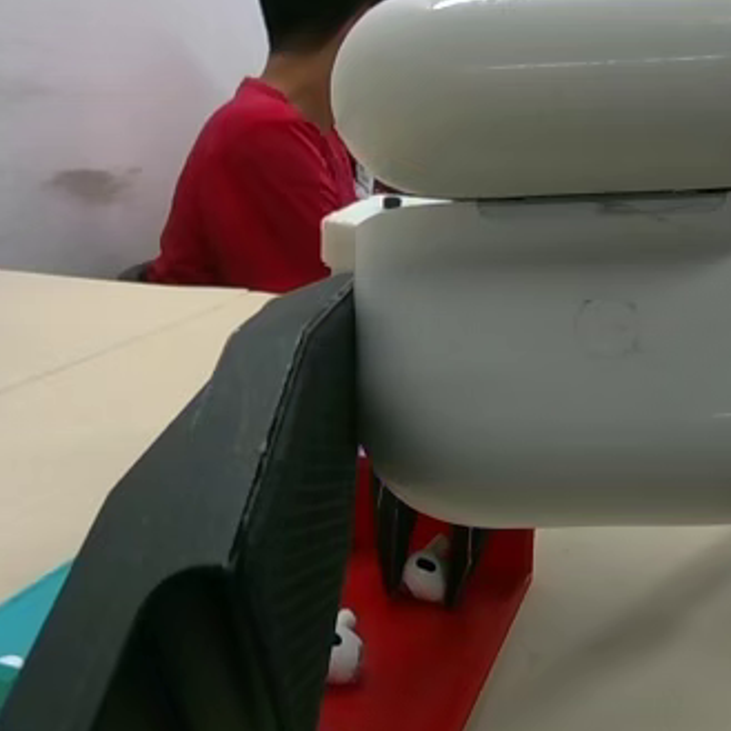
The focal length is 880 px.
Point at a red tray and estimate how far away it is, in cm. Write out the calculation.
Pixel: (432, 656)
Opposite edges: (357, 612), (506, 635)
Span in pixels = sqrt((506 - 357)^2 + (635 - 612)^2) = 151 px
Actual span ≈ 4.7 cm
Depth = focal length * actual span / span in pixels = 880 * 4.7 / 151 = 27.4 cm
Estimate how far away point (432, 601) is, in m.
0.287
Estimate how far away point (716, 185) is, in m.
0.084
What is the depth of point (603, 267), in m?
0.087
